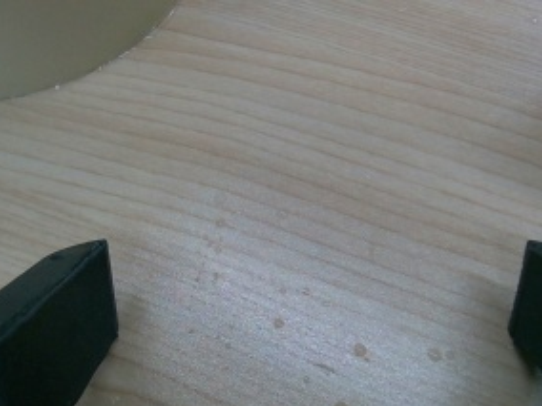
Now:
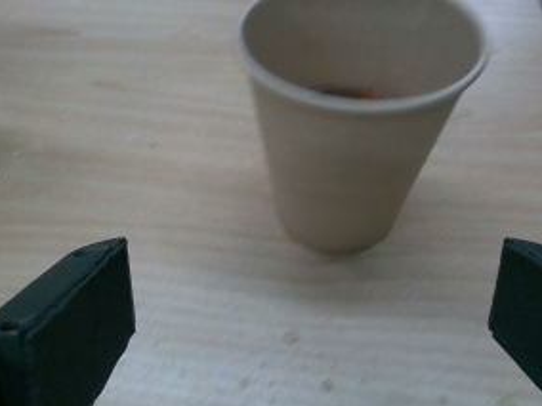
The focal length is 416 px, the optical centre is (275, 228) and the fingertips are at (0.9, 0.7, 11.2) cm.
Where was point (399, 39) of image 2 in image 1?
out of view
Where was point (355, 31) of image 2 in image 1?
out of view
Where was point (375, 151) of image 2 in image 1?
out of view
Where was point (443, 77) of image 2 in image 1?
out of view
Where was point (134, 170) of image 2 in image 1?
[369, 4]
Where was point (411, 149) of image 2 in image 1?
out of view
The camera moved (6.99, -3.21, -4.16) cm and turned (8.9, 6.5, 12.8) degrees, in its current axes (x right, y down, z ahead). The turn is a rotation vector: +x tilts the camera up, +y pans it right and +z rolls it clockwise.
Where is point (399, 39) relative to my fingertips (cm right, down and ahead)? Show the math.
Match in image 1: out of view, so can't triangulate
Estimated depth ≈ 15.1 cm
Right of the camera = (x - centre x) × depth / focal length = (399 - 275) × 15.1 / 416 = 4.5 cm
Down from the camera = (y - centre y) × depth / focal length = (39 - 228) × 15.1 / 416 = -6.9 cm
From the fingertips = (right, down, depth) - fingertips = (4.5, -6.9, 15.1) - (0.9, 0.7, 11.2) = (3.6, -7.6, 3.9) cm
Is that point where the fingertips would close? no
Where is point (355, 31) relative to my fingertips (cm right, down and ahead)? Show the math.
Match in image 1: out of view, so can't triangulate
Estimated depth ≈ 15.4 cm
Right of the camera = (x - centre x) × depth / focal length = (355 - 275) × 15.4 / 416 = 3.0 cm
Down from the camera = (y - centre y) × depth / focal length = (31 - 228) × 15.4 / 416 = -7.3 cm
From the fingertips = (right, down, depth) - fingertips = (3.0, -7.3, 15.4) - (0.9, 0.7, 11.2) = (2.1, -8.0, 4.2) cm
Is that point where the fingertips would close? no
